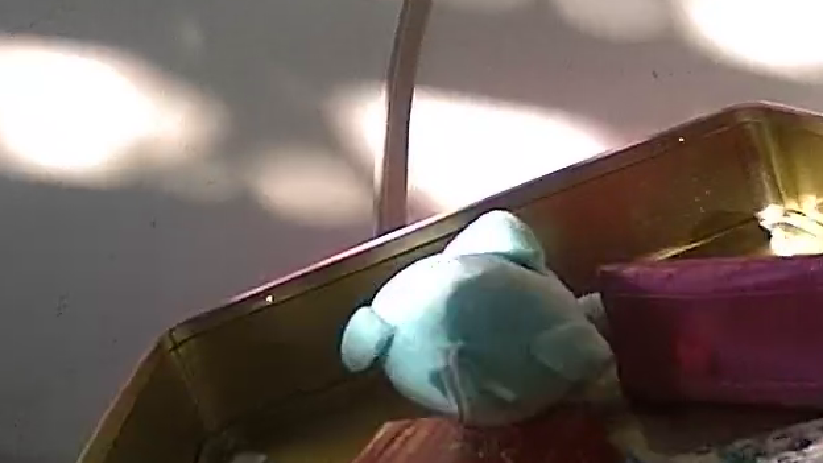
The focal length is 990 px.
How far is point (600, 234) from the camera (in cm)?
46.6
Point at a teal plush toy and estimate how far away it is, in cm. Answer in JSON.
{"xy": [476, 333], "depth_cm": 30.6}
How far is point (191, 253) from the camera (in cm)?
50.3
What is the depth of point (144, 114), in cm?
48.1
